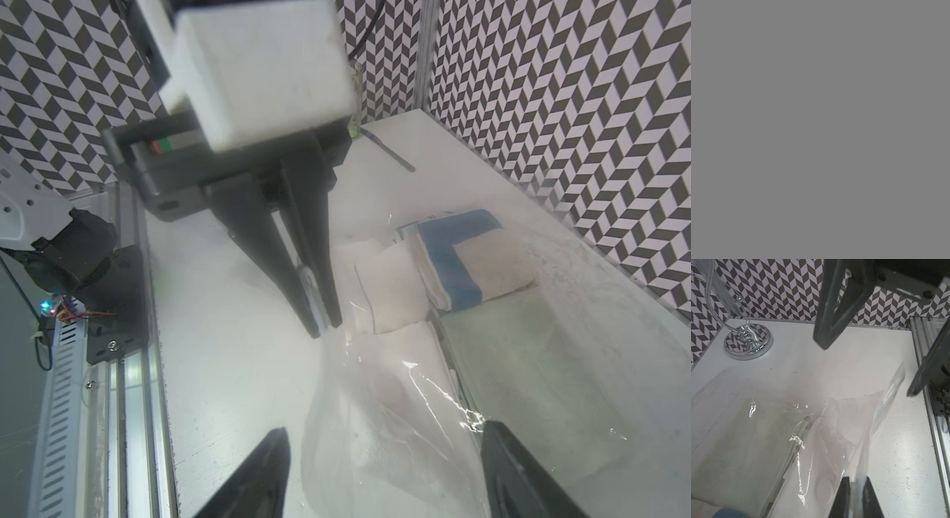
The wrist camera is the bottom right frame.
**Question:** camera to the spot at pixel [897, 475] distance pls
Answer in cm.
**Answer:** 28.3 centimeters or so.

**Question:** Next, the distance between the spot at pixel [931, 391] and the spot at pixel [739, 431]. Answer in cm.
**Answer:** Best guess: 49.3 centimeters.

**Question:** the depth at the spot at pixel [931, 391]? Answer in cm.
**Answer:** Estimated at 34.4 centimeters.

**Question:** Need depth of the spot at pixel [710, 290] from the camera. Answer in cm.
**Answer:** About 43.0 centimeters.

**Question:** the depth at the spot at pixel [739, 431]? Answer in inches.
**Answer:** Approximately 14.9 inches.

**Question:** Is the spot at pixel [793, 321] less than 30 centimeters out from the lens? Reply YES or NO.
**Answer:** NO

